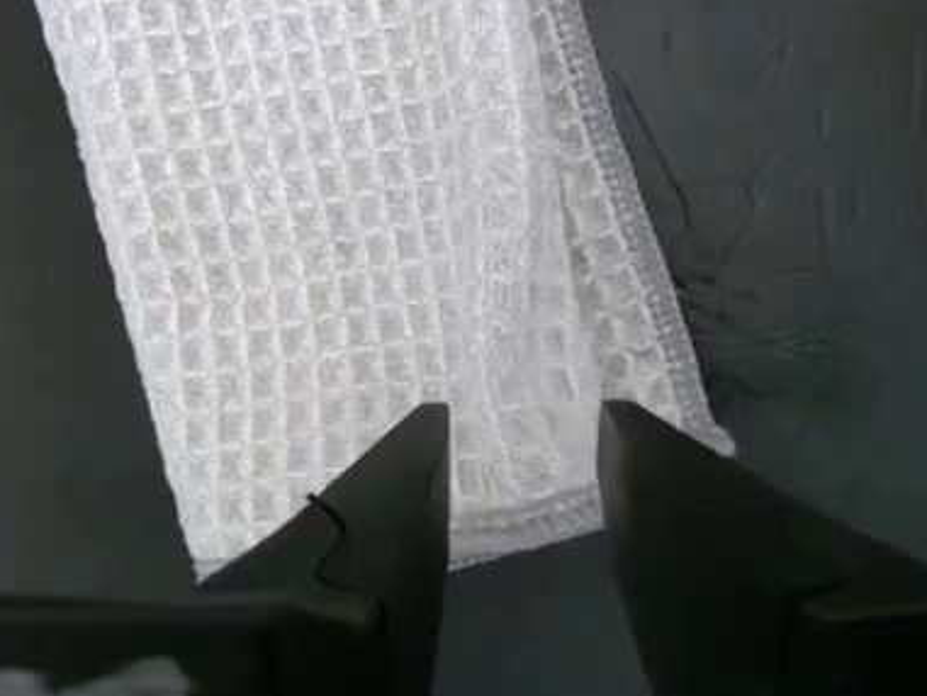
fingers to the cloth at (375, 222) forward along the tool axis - 5.9 cm
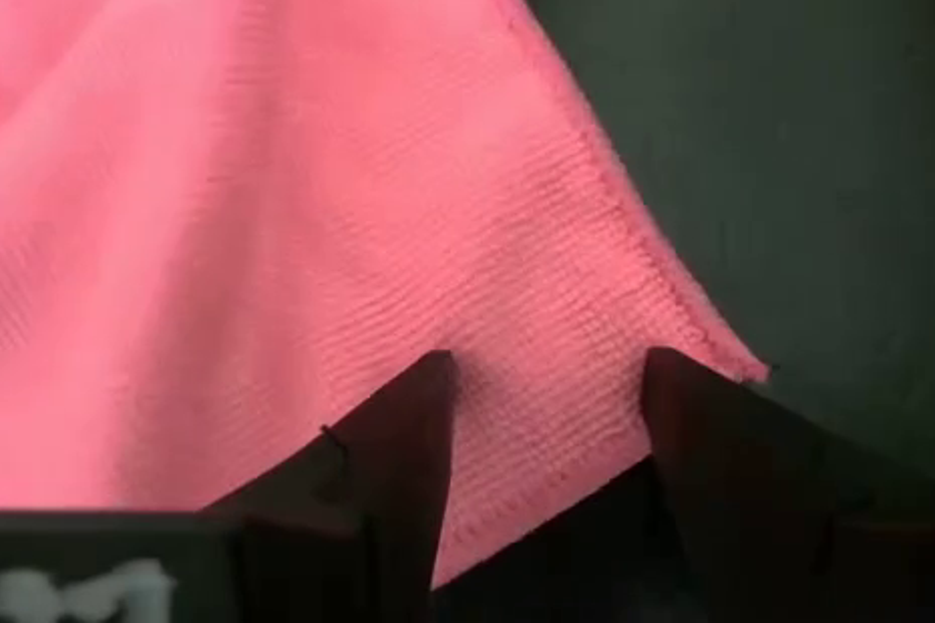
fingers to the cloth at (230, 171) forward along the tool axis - 2.2 cm
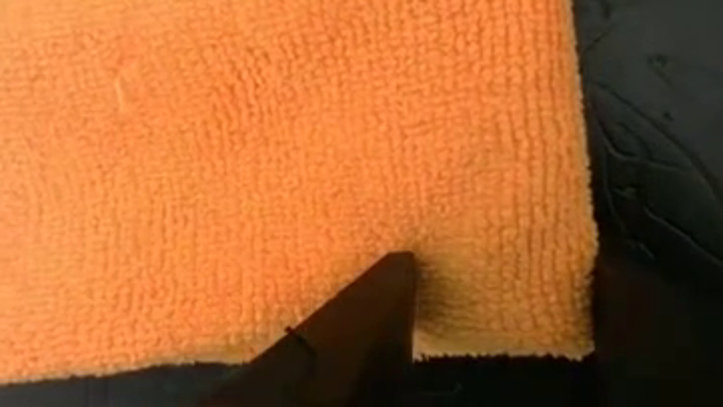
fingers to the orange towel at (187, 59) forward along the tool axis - 2.7 cm
